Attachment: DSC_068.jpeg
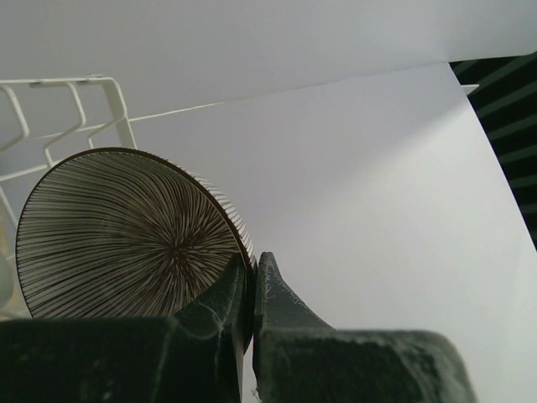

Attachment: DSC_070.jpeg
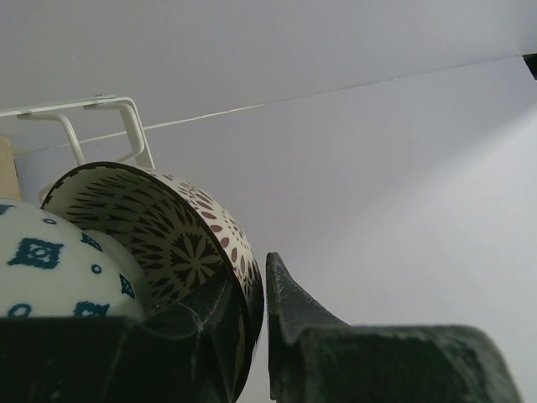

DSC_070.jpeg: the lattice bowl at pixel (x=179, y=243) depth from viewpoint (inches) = 6.3
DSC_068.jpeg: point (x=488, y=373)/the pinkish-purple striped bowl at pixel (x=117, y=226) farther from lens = point (x=488, y=373)
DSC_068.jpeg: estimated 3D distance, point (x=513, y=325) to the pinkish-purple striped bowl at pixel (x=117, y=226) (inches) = 32.4
